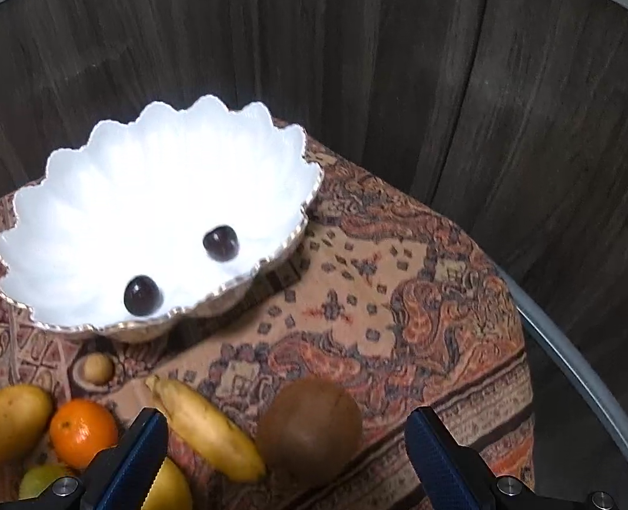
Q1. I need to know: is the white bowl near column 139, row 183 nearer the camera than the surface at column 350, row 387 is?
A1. no

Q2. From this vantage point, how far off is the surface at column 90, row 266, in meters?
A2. Depth: 0.281 m.

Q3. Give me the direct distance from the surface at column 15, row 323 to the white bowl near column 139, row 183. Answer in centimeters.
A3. Approximately 19.2 cm.

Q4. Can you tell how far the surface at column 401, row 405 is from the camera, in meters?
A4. 0.222 m.

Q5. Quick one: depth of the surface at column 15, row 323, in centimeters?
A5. 24.5 cm or so.

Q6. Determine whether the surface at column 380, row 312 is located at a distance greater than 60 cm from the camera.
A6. no

